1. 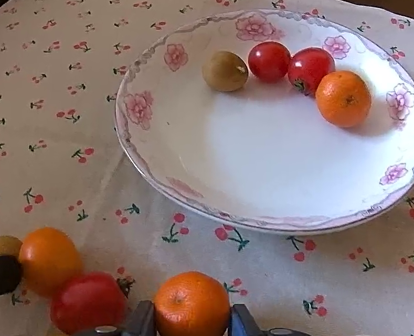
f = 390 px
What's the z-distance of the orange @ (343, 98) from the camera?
219 millimeters
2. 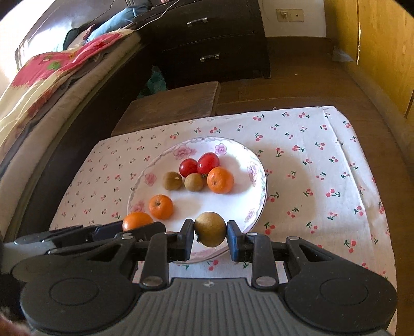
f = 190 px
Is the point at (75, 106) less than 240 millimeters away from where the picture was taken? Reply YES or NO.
NO
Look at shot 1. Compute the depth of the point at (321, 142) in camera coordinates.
232 millimeters
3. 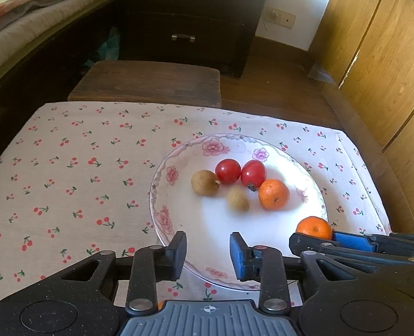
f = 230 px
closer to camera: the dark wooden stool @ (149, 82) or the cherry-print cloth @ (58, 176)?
The cherry-print cloth
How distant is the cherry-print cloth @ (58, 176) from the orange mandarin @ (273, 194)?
252 millimeters
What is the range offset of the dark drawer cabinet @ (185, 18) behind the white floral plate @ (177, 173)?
500 millimeters
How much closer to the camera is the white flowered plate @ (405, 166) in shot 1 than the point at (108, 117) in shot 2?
374 millimeters
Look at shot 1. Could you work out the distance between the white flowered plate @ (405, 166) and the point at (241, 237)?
98 millimeters
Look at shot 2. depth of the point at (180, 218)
249 millimeters
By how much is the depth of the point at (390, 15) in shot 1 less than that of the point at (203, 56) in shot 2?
467 millimeters
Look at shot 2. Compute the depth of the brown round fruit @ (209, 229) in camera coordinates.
130 millimeters
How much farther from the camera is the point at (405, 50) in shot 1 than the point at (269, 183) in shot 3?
62 millimeters
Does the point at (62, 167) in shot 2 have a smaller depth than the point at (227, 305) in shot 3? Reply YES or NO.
NO
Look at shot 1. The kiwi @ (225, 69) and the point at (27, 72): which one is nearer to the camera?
The kiwi @ (225, 69)
